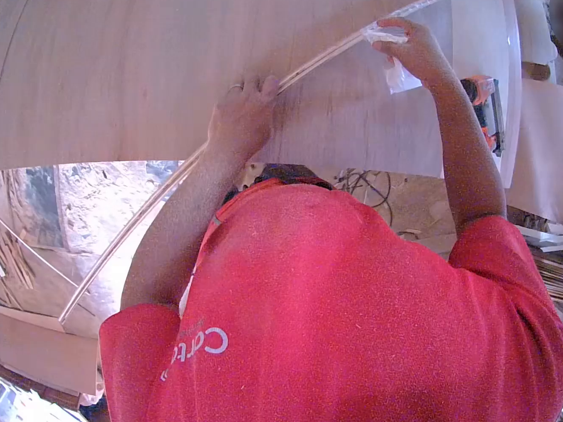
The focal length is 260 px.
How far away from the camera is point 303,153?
0.456m

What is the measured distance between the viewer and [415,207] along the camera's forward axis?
1.710 metres

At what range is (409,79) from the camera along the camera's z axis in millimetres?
348

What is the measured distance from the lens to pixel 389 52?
339 millimetres

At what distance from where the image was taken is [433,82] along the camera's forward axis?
11.89 inches

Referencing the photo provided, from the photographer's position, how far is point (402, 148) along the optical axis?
48.8cm

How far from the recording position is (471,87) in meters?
0.409

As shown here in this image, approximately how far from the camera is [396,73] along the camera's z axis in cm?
35.6

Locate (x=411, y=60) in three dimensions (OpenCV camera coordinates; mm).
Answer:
(194, -233, 316)

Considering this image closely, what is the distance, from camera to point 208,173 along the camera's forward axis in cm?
32.8
